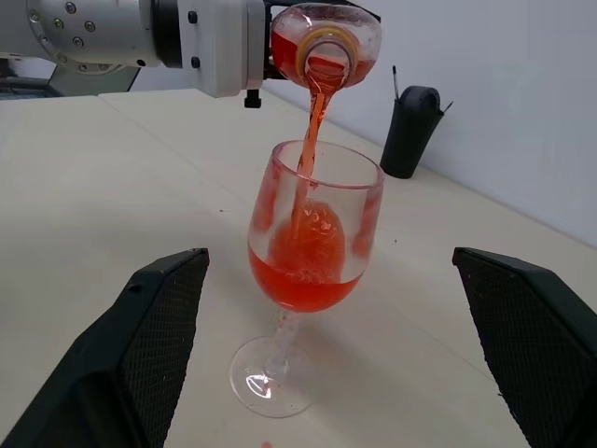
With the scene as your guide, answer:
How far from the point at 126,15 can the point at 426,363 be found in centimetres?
33.7

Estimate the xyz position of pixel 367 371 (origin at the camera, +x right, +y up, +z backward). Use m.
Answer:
(0.060, -0.119, -0.297)

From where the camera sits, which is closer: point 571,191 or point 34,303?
point 34,303

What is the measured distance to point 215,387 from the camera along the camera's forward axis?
258 millimetres

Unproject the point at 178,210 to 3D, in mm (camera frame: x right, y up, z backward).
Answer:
(-134, 17, -426)

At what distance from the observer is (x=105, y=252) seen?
1.143ft

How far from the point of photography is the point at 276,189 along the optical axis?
176mm

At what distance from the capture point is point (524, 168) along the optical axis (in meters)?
0.567

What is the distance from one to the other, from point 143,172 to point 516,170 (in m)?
0.559

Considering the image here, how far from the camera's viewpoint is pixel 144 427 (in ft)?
0.212

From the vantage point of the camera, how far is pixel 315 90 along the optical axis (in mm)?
188

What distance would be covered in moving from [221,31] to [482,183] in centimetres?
55.0

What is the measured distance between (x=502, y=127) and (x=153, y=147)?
1.763 feet

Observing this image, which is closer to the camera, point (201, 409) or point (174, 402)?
point (174, 402)

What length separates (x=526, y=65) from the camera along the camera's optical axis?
20.53 inches

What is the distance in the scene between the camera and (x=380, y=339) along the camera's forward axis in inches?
12.86

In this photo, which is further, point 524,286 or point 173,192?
point 173,192
